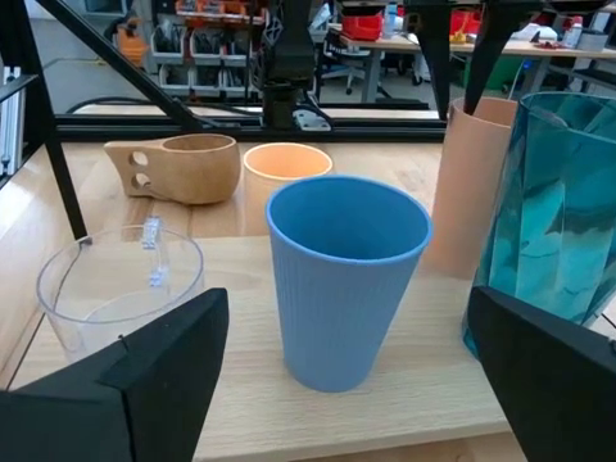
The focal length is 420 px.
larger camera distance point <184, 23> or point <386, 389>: point <184, 23>
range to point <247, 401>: 23.3 cm
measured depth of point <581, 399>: 6.7 cm
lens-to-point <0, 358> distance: 29.6 cm
